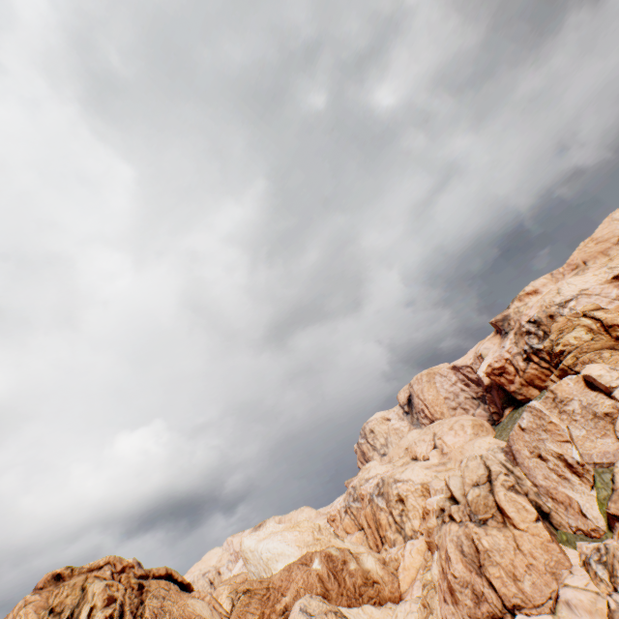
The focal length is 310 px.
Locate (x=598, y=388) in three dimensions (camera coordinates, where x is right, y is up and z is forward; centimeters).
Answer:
(2229, -608, 2389)

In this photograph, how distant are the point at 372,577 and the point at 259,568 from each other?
20.7 metres

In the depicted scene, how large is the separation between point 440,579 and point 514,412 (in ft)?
212

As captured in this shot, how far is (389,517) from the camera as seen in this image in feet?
217

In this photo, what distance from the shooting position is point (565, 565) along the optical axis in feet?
64.8

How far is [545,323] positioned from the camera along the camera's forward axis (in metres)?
69.0

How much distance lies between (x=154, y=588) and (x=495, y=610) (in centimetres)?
4123

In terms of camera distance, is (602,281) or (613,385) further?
(602,281)

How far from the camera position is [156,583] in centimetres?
4138

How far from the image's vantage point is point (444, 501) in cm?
2998

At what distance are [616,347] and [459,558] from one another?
2134 centimetres

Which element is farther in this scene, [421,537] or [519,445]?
[421,537]

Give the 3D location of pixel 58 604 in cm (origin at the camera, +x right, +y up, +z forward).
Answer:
(-2522, -2959, 3109)

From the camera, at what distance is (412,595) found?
45562 millimetres

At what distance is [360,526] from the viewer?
3115 inches

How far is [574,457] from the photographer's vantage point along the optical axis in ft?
72.5

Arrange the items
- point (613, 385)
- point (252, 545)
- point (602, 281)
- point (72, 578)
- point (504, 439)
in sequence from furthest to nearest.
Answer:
point (504, 439) > point (252, 545) > point (72, 578) > point (602, 281) > point (613, 385)

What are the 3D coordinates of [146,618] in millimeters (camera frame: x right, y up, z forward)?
(-16932, -32106, 32156)

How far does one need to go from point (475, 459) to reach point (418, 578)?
34211 millimetres

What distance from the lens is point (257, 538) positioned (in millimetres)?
58688

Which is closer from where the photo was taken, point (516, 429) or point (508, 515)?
point (508, 515)

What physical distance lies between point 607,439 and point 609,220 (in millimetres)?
78983

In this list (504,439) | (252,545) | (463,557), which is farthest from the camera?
(504,439)
